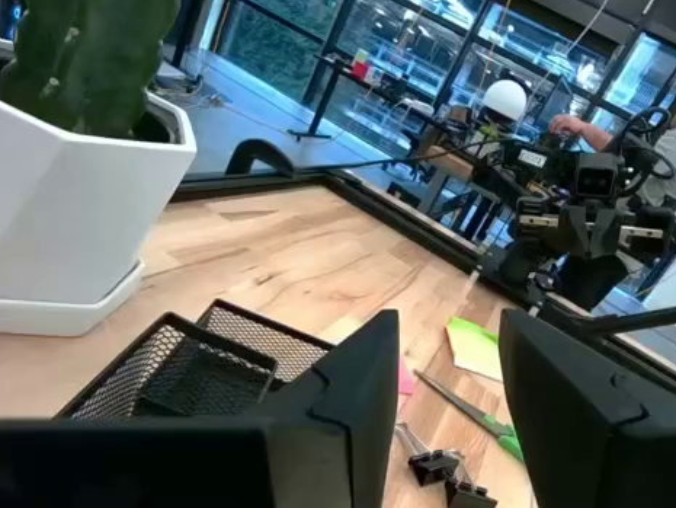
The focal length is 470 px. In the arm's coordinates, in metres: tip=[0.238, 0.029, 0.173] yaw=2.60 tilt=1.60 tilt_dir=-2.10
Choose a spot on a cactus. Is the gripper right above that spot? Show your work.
Cactus: at (89, 98)
Where the gripper would land: below the picture
Gap right in the picture ≈ -0.191 m
Gap up in the picture ≈ 0.177 m
Picture right, in the arm's axes = (cos(yaw), sin(yaw)) = (cos(2.60), sin(2.60)) = (-0.857, 0.516)
Picture up, in the arm's axes = (-sin(yaw), cos(yaw)) = (-0.516, -0.857)
Move = gap right × picture right + gap up × picture up = -0.191 × (-0.857, 0.516) + 0.177 × (-0.516, -0.857) = (0.072, -0.250) m
Goal = tip + move = (0.238, 0.029) + (0.072, -0.250) = (0.310, -0.221) m
Distance to move = √(0.072² + (-0.250)²) = 0.260 m
Lined up (within 0.02 m)? 0.260 ≥ 0.02, so no
